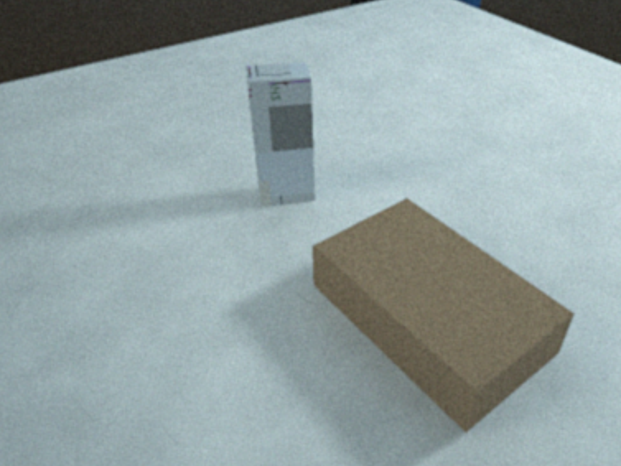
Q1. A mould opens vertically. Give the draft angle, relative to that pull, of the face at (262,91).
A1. 0 deg

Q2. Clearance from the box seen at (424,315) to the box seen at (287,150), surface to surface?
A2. 3.3 inches

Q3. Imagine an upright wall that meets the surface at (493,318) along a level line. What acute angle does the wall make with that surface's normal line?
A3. 0 deg

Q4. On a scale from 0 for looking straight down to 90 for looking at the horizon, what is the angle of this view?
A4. 49 deg

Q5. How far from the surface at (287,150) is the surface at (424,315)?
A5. 7.5 inches

